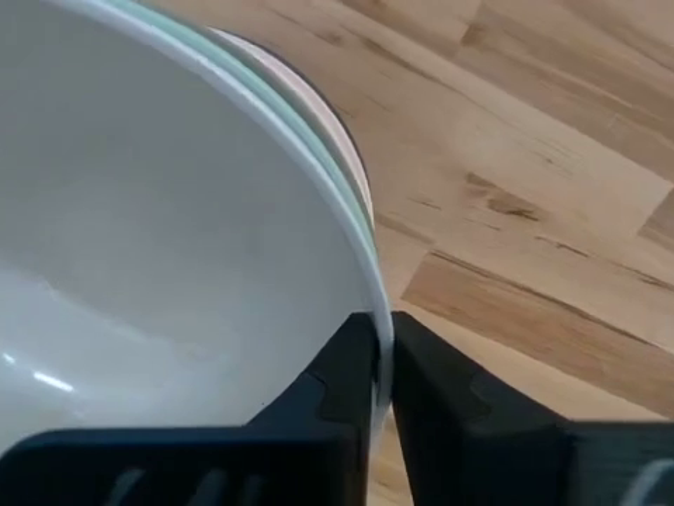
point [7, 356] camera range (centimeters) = 14.6
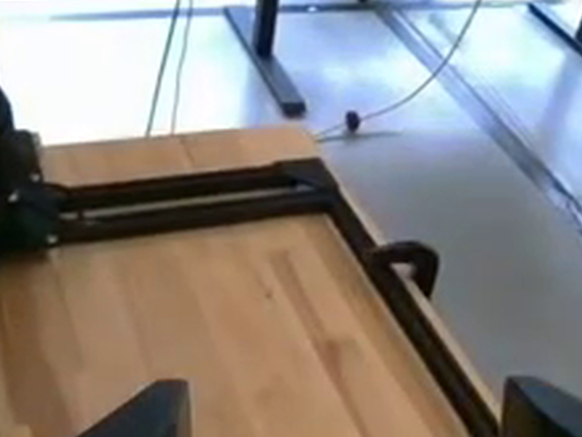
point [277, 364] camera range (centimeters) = 78.9
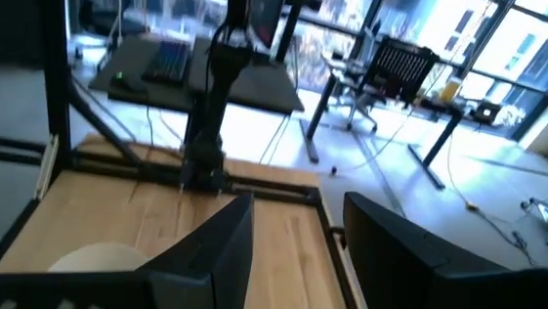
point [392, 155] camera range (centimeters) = 350.6
